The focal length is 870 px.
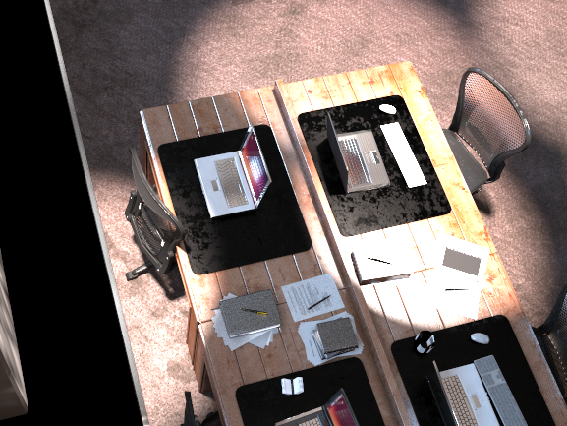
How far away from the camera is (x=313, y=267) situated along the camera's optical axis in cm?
476

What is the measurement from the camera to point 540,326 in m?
5.11

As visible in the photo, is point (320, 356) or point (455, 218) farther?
point (455, 218)

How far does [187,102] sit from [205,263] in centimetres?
105

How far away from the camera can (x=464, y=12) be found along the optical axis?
6762mm

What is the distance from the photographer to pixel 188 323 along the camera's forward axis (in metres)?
4.92

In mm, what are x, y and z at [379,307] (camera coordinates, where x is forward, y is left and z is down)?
(4703, -515, 507)

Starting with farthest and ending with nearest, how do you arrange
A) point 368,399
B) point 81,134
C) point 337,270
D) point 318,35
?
1. point 318,35
2. point 81,134
3. point 337,270
4. point 368,399

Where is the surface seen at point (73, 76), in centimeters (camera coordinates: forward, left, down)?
(603, 147, -95)

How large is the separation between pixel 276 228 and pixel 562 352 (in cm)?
173

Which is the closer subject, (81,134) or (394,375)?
(394,375)

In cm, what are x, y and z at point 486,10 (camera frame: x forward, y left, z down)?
(681, -156, -156)

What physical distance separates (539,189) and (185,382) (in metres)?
2.79

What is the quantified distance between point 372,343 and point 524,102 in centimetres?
273

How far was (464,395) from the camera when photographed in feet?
14.7

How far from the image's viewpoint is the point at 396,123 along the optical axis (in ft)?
17.3

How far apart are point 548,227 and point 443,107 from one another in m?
1.13

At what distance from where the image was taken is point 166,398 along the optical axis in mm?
5051

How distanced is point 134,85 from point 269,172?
1.58 meters

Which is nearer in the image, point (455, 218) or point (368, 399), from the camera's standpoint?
point (368, 399)

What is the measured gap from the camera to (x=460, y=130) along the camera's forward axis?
561 cm

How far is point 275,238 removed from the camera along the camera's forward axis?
4.81m

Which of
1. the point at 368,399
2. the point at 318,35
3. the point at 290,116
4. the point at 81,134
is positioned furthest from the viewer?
the point at 318,35
